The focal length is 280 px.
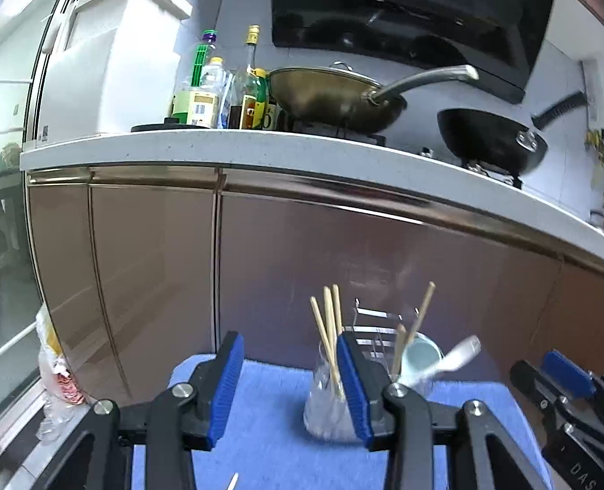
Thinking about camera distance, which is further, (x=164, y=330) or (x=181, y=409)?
(x=164, y=330)

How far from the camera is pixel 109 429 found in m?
0.049

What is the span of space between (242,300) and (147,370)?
30.6 cm

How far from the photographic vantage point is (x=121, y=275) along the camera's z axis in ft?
1.305

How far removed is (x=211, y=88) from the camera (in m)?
0.502

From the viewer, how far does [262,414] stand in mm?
307

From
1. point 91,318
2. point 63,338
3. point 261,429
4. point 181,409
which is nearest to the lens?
point 181,409

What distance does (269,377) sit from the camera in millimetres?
376

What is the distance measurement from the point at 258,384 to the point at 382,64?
944mm

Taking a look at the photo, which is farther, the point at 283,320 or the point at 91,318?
the point at 91,318

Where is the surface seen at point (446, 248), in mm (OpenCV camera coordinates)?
(191, 2, 328)

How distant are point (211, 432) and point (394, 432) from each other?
0.052 meters

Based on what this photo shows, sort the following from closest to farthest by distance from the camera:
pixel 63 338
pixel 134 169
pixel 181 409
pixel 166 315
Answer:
pixel 181 409
pixel 134 169
pixel 166 315
pixel 63 338

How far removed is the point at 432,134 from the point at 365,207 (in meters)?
0.664

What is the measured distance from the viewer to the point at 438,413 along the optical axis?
0.067 meters

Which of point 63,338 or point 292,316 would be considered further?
point 63,338

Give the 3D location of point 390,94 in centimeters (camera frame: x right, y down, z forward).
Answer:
(15.8, -26.9, 41.8)

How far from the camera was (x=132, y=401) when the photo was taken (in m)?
0.514

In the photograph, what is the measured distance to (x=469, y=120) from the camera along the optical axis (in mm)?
473

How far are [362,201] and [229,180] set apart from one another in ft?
0.550

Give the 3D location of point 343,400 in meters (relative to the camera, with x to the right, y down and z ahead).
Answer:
(0.045, 0.160, 0.250)

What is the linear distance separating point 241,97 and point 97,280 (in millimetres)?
521

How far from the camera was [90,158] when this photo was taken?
0.336m
